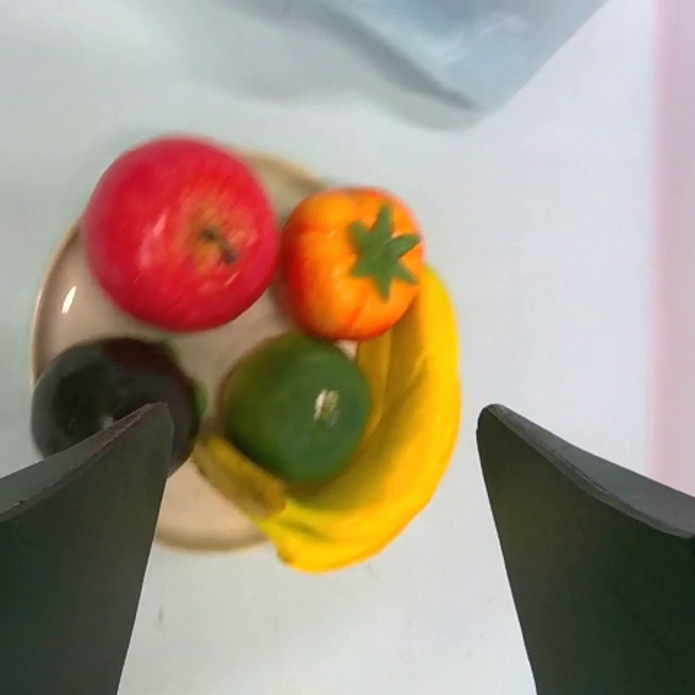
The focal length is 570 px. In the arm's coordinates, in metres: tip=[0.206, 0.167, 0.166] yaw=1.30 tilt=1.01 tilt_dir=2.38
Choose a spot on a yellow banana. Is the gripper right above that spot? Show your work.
Yellow banana: pixel (416, 420)
Going straight down, the gripper lands at: (176, 382)
Error right in the picture ≈ 0.118 m
Error up in the picture ≈ -0.025 m
Picture right, in the arm's axes = (cos(yaw), sin(yaw)) = (cos(1.30), sin(1.30)) = (0.267, 0.964)
Picture up, in the arm's axes = (-sin(yaw), cos(yaw)) = (-0.964, 0.267)
Move = error right × picture right + error up × picture up = 0.118 × (0.267, 0.964) + (-0.025) × (-0.964, 0.267) = (0.056, 0.107) m
Goal = tip + move = (0.206, 0.167) + (0.056, 0.107) = (0.262, 0.274) m
Distance to move = √(0.056² + 0.107²) = 0.121 m
Lined up (within 0.02 m)? 0.121 ≥ 0.02, so no
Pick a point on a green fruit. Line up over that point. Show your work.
Green fruit: pixel (296, 409)
Going straight down, the gripper lands at: (176, 382)
Error right in the picture ≈ 0.053 m
Error up in the picture ≈ -0.014 m
Picture right, in the arm's axes = (cos(yaw), sin(yaw)) = (cos(1.30), sin(1.30)) = (0.267, 0.964)
Picture up, in the arm's axes = (-sin(yaw), cos(yaw)) = (-0.964, 0.267)
Move = error right × picture right + error up × picture up = 0.053 × (0.267, 0.964) + (-0.014) × (-0.964, 0.267) = (0.028, 0.047) m
Goal = tip + move = (0.206, 0.167) + (0.028, 0.047) = (0.234, 0.214) m
Distance to move = √(0.028² + 0.047²) = 0.055 m
Lined up before moving (within 0.02 m)? 0.055 ≥ 0.02, so no
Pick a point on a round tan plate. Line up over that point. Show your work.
Round tan plate: pixel (54, 310)
Going straight down, the gripper lands at: (176, 382)
Error right in the picture ≈ -0.033 m
Error up in the picture ≈ 0.029 m
Picture right, in the arm's axes = (cos(yaw), sin(yaw)) = (cos(1.30), sin(1.30)) = (0.267, 0.964)
Picture up, in the arm's axes = (-sin(yaw), cos(yaw)) = (-0.964, 0.267)
Move = error right × picture right + error up × picture up = -0.033 × (0.267, 0.964) + 0.029 × (-0.964, 0.267) = (-0.037, -0.024) m
Goal = tip + move = (0.206, 0.167) + (-0.037, -0.024) = (0.169, 0.143) m
Distance to move = √((-0.037)² + (-0.024)²) = 0.044 m
Lined up before moving (within 0.02 m)? 0.044 ≥ 0.02, so no
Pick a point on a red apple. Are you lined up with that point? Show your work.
Red apple: pixel (180, 232)
Going straight down, the gripper lands at: (176, 382)
Error right in the picture ≈ -0.004 m
Error up in the picture ≈ 0.057 m
Picture right, in the arm's axes = (cos(yaw), sin(yaw)) = (cos(1.30), sin(1.30)) = (0.267, 0.964)
Picture up, in the arm's axes = (-sin(yaw), cos(yaw)) = (-0.964, 0.267)
Move = error right × picture right + error up × picture up = -0.004 × (0.267, 0.964) + 0.057 × (-0.964, 0.267) = (-0.056, 0.011) m
Goal = tip + move = (0.206, 0.167) + (-0.056, 0.011) = (0.150, 0.178) m
Distance to move = √((-0.056)² + 0.011²) = 0.057 m
Lined up (within 0.02 m)? 0.057 ≥ 0.02, so no
